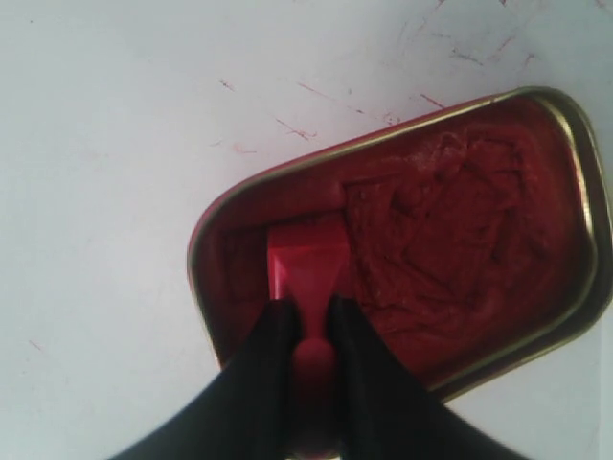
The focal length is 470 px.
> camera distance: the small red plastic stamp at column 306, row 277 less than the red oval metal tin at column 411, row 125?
Yes
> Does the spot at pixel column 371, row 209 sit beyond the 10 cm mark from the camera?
Yes
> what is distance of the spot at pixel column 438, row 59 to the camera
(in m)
Around 0.167 m
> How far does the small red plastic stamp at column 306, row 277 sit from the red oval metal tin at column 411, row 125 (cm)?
Around 7.7 cm
